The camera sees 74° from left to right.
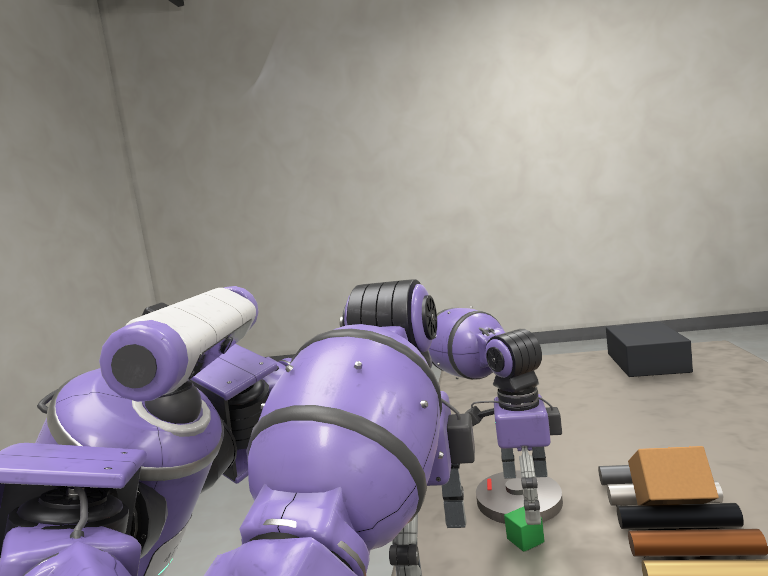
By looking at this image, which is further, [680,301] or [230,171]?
[230,171]

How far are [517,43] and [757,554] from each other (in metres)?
4.863

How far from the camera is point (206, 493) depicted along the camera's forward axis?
9.675 feet

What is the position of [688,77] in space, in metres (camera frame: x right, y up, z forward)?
(2.698, 1.865, 4.549)

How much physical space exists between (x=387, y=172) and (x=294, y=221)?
1.109 meters

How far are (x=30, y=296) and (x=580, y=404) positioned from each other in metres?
4.499

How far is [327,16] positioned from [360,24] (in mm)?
345

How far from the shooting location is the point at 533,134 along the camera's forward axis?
4.852m

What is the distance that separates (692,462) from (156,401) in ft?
2.666

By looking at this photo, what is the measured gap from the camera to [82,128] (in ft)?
16.534

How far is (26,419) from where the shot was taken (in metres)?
4.096

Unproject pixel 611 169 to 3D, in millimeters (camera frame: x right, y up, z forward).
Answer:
(2114, 1101, 4772)

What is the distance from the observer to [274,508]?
0.281 m

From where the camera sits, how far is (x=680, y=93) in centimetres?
457.9

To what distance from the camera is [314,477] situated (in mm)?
289

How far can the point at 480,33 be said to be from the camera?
480.8cm

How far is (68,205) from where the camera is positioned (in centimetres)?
475.9

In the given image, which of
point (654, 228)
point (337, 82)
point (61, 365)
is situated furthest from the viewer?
point (337, 82)

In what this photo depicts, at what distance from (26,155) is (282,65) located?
2.449 meters

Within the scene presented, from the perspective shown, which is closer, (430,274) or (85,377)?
(85,377)

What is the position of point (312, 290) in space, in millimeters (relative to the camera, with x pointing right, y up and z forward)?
(-763, -27, 5480)

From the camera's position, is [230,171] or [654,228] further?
[230,171]

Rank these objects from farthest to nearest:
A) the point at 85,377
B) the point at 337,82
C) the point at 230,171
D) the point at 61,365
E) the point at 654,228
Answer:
the point at 230,171
the point at 337,82
the point at 654,228
the point at 61,365
the point at 85,377
